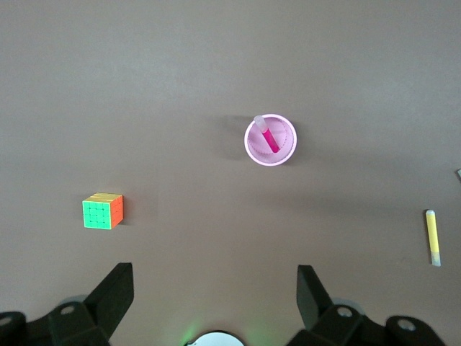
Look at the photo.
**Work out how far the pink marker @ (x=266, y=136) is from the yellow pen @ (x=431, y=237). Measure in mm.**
430 mm

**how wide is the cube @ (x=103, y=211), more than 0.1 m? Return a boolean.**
False

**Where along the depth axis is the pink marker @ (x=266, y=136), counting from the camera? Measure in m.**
0.502 m

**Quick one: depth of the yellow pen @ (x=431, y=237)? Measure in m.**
0.596 m

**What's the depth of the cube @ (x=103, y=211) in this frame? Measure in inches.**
22.4 in

